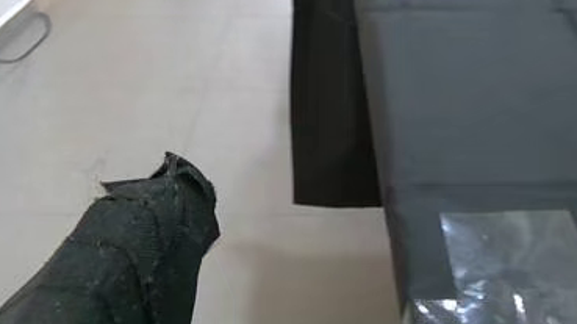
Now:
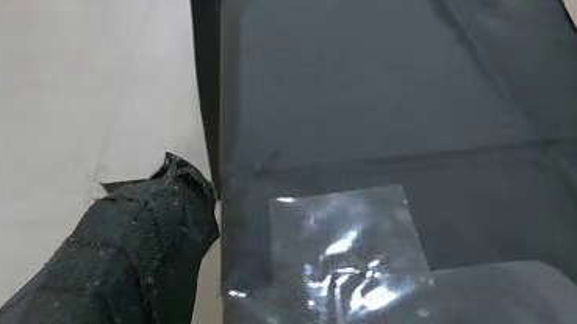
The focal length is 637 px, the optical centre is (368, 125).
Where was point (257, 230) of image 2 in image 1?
[433, 242]
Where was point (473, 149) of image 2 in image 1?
out of view
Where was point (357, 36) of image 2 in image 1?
[499, 59]
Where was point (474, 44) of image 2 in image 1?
out of view
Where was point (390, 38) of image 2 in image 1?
[532, 63]
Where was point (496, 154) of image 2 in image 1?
out of view
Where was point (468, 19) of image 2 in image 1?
out of view
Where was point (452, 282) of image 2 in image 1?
out of view
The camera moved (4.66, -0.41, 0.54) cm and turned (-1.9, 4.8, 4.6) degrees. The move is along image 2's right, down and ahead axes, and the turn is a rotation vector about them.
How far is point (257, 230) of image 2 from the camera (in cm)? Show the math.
In image 1: (433, 242)
Lens distortion: small
With the camera's turn undone = (433, 242) rotated by (1.9, -4.8, -4.6) degrees = (387, 216)
Disparity in x = 387 - 257 = 130 px
Pixels from centre = 387 - 368 = 19 px
Depth = (focal length * move right - pixels from centre * move ahead) / disparity = (637 * 4.66 - 19 * 0.54) / 130 = (2968.42 - 10.26) / 130 = 2958.16 / 130 = 22.8 cm
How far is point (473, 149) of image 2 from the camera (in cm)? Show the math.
In image 1: out of view, so can't triangulate
Depth by eye ≈ 26.7 cm
